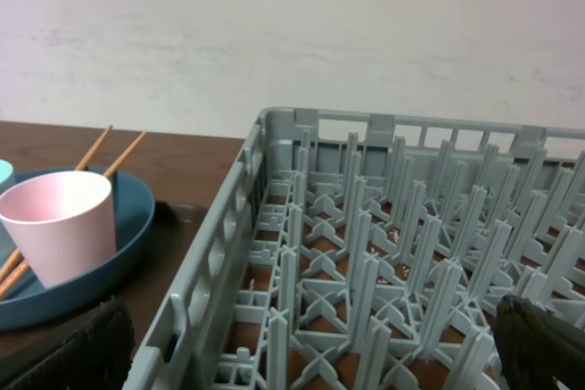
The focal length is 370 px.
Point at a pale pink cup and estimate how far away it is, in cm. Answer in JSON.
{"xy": [54, 209], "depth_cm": 30.3}
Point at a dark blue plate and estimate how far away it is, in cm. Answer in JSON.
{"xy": [33, 305], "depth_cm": 25.0}
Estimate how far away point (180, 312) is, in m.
0.19
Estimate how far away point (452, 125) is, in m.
0.45
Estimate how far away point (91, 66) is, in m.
0.57
